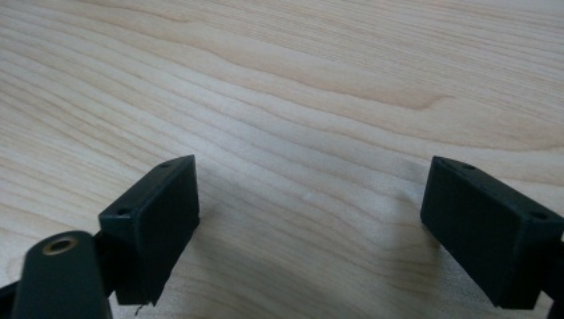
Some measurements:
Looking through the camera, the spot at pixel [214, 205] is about 10.5 cm away.
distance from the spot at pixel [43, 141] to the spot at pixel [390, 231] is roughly 14.3 cm
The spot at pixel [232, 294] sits 9.1 cm from the camera.
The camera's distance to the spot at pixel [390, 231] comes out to 9.9 cm.
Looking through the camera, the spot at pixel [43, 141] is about 12.0 cm away.
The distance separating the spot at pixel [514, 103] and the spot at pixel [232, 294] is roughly 13.7 cm.
